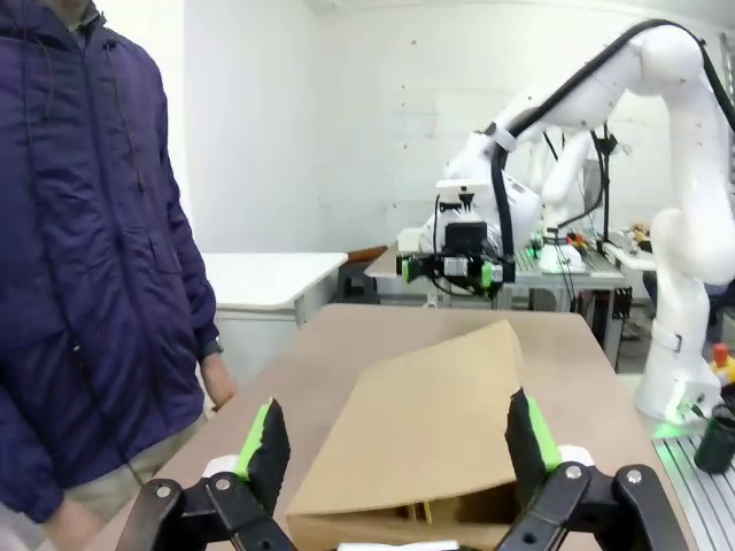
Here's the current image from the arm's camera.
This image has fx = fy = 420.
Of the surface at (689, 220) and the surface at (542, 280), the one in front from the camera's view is the surface at (689, 220).
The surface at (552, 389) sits 0.572 m from the camera.
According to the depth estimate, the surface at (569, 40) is 2.648 m from the camera.
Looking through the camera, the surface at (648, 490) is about 0.074 m away.
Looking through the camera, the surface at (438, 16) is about 2.776 m away.
